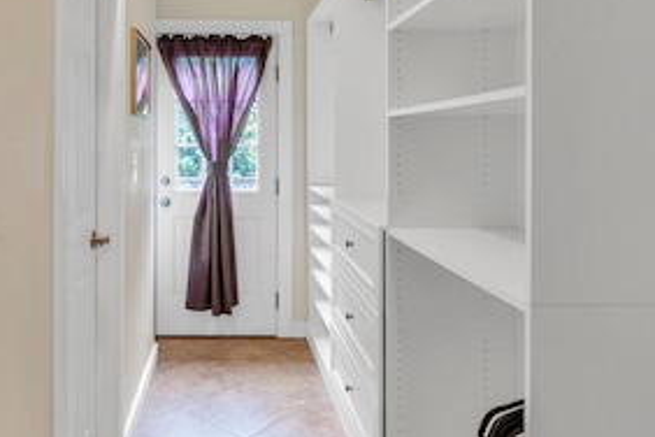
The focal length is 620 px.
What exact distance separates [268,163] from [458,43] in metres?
2.17

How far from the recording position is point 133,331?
2867 millimetres

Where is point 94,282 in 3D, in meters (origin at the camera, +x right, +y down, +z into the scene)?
(-0.90, 0.24, 2.28)

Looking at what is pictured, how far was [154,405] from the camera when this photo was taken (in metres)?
3.01

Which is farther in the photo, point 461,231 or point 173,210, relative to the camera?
point 173,210

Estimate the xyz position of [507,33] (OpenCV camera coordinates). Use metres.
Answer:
(0.58, -0.63, 2.10)

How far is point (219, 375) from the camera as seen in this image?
3.45 metres

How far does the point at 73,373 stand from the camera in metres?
2.08

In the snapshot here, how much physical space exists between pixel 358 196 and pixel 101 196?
1.36 meters

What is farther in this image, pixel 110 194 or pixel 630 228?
pixel 110 194

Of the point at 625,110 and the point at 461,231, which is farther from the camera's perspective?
the point at 461,231

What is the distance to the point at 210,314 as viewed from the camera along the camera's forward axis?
4062mm

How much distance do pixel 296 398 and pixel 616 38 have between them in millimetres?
2461

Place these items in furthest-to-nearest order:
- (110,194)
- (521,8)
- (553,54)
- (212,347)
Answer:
(212,347) > (110,194) > (521,8) > (553,54)

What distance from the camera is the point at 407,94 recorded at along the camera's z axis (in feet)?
6.76

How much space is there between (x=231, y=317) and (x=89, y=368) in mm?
1860

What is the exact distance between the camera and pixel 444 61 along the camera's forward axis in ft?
6.82

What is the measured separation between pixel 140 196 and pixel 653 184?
7.86 ft

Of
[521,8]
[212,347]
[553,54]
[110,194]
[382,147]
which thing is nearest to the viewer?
[553,54]

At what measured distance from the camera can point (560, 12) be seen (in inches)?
45.6

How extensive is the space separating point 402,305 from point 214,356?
1.97 metres

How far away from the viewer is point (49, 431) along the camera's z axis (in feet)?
4.70

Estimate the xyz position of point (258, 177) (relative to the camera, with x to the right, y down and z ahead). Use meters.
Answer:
(-0.48, -0.29, 4.07)
